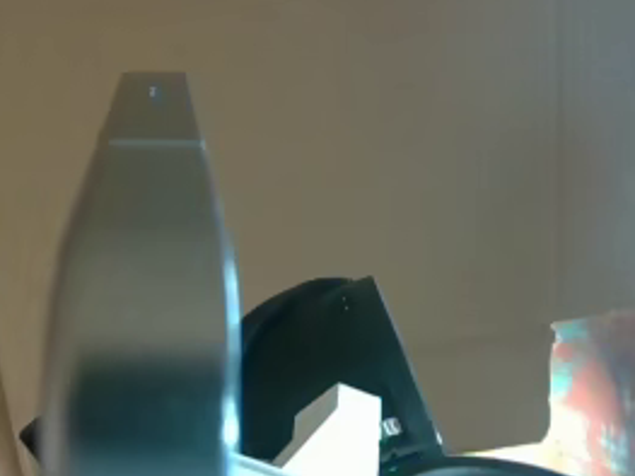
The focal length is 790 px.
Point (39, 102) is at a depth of 0.810 m.
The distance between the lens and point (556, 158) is 0.910 m.
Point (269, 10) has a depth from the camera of 0.821 m.
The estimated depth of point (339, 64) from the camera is 0.845 m.
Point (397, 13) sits 0.843 m from the camera.
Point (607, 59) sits 0.891 m from the camera.
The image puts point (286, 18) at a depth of 0.825 m.
